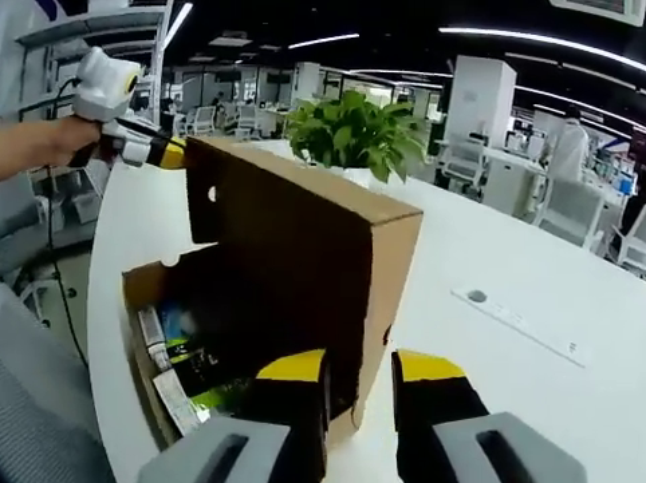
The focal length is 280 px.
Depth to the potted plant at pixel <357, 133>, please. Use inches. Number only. 26
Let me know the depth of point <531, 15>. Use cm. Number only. 192
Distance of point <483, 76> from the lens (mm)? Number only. 4192
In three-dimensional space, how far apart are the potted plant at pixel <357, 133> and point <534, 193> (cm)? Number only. 326
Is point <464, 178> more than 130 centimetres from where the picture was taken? yes
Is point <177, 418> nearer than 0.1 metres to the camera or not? no
